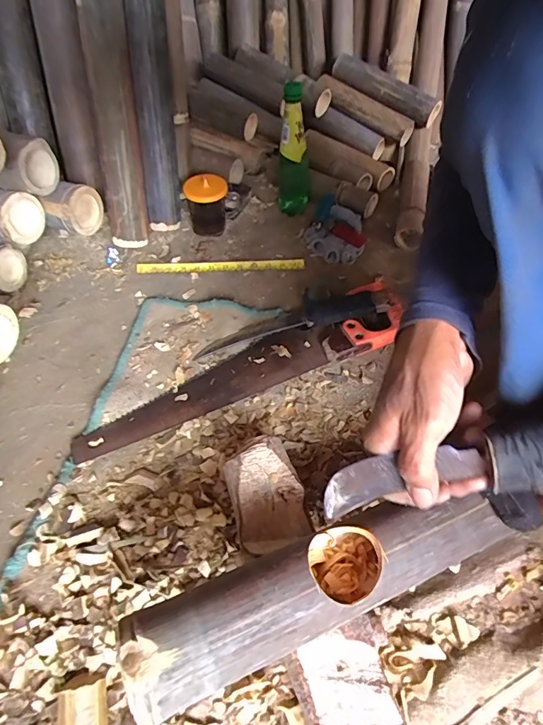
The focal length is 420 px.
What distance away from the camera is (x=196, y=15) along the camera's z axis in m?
1.00

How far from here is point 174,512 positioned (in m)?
0.48

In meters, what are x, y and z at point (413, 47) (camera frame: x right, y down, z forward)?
(0.295, -0.651, 0.873)

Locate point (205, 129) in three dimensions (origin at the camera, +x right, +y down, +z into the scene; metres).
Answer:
(-0.139, -0.487, 0.885)

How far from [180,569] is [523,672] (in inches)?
13.06

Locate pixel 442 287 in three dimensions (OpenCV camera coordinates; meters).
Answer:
(0.127, -0.056, 0.314)

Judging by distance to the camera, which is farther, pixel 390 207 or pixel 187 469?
pixel 390 207

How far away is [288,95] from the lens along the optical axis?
2.253 ft

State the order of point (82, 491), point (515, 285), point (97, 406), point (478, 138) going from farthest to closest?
point (97, 406) → point (82, 491) → point (515, 285) → point (478, 138)

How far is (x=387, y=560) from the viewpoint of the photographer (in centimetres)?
34.8

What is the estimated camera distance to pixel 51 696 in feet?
1.23

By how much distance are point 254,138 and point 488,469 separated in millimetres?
847

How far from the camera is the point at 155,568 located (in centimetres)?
43.7

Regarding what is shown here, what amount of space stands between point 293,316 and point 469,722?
1.614 feet

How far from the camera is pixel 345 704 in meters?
0.33

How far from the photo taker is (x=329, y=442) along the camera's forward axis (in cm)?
53.1

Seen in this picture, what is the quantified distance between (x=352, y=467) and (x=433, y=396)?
0.08m

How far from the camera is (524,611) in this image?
0.41 meters

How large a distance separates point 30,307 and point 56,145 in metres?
0.30

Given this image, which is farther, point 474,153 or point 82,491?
point 82,491

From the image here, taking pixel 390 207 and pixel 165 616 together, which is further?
pixel 390 207

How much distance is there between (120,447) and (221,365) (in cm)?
17.7

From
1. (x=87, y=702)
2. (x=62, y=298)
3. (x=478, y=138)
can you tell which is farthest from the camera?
(x=62, y=298)
